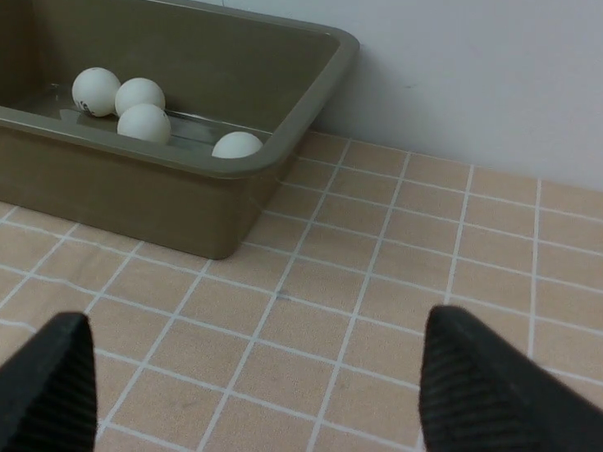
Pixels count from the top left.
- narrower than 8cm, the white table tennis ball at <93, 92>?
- Yes.
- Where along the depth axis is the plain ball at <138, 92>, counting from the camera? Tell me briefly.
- Estimated at 58.7cm.
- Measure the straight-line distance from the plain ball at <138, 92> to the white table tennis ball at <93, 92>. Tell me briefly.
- 3.9cm
